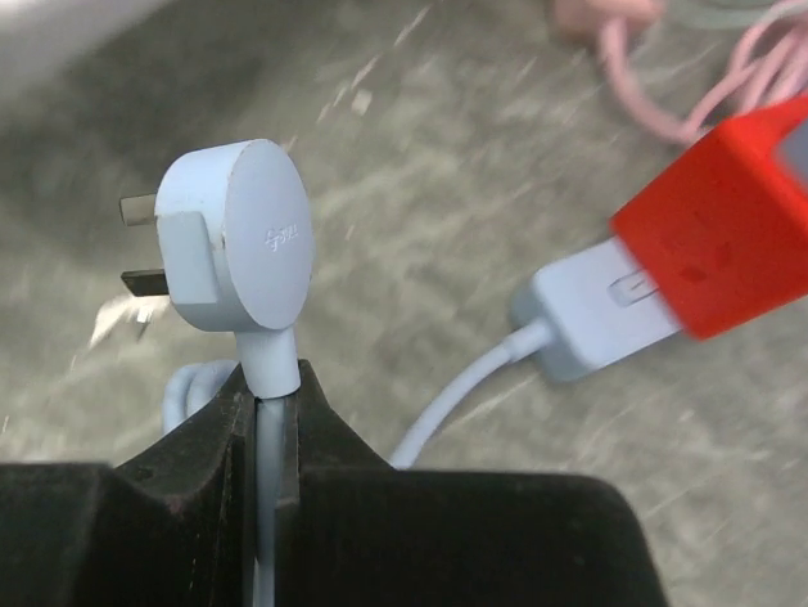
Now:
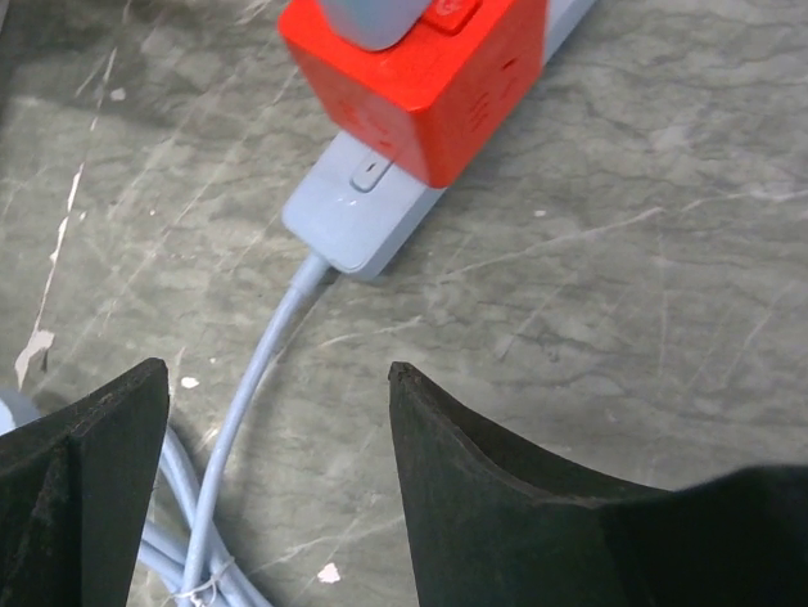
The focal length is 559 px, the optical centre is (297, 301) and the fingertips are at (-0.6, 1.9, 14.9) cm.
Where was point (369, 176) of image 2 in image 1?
[628, 294]
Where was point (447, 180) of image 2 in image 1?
[710, 339]
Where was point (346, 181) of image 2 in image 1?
[604, 287]
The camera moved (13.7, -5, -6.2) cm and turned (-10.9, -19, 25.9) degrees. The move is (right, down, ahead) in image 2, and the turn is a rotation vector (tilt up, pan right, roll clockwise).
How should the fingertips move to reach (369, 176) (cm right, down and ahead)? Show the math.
In image 1: (628, 294)
Lens distortion: small
Corrected for the turn = (628, 294) rotated by (10.9, 19, -25.9) degrees = (894, -86)
Parallax in x = 894 − 369 = 525 px
Pixels from centre = 894 − 297 = 597 px
Depth = (focal length × move right − pixels from centre × move ahead) / parallax = (559 × 13.7 − 597 × (-6.2)) / 525 = (7658.3 − (-3701.4)) / 525 = 11359.7 / 525 = 21.6 cm
Right of the camera = (x − centre x) × depth / focal length = (369 − 297) × 21.6 / 559 = 2.8 cm
Down from the camera = (y − centre y) × depth / focal length = (176 − 301) × 21.6 / 559 = -4.8 cm
From the fingertips = (right, down, depth) − fingertips = (2.8, -4.8, 21.6) − (-0.6, 1.9, 14.9) = (3.4, -6.7, 6.7) cm
Between the fingers? no
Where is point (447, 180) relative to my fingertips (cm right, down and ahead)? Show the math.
In image 1: (710, 339)
Lens distortion: small
Corrected for the turn = (710, 339) rotated by (10.9, 19, -25.9) degrees = (1066, -100)
Parallax in x = 1066 − 447 = 619 px
Pixels from centre = 1066 − 297 = 769 px
Depth = (focal length × move right − pixels from centre × move ahead) / parallax = (559 × 13.7 − 769 × (-6.2)) / 619 = (7658.3 − (-4767.8)) / 619 = 12426.1 / 619 = 20.1 cm
Right of the camera = (x − centre x) × depth / focal length = (447 − 297) × 20.1 / 559 = 5.4 cm
Down from the camera = (y − centre y) × depth / focal length = (180 − 301) × 20.1 / 559 = -4.4 cm
From the fingertips = (right, down, depth) − fingertips = (5.4, -4.4, 20.1) − (-0.6, 1.9, 14.9) = (6.0, -6.3, 5.2) cm
Between the fingers? no
